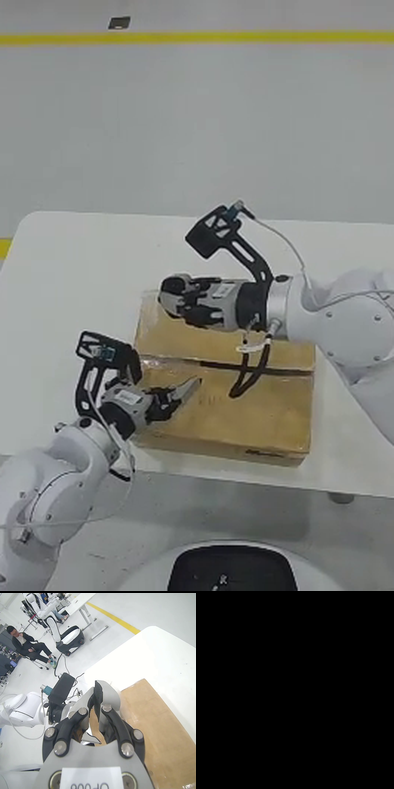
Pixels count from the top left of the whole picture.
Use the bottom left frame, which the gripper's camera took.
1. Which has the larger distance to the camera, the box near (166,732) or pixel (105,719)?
The box near (166,732).
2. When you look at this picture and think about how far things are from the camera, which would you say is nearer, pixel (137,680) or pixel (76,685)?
Pixel (137,680).
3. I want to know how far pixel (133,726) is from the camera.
25.0 cm.
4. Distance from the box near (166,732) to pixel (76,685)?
157.7 cm.
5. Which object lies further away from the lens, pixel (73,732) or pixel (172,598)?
Pixel (172,598).
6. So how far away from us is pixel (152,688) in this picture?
26.4 cm.
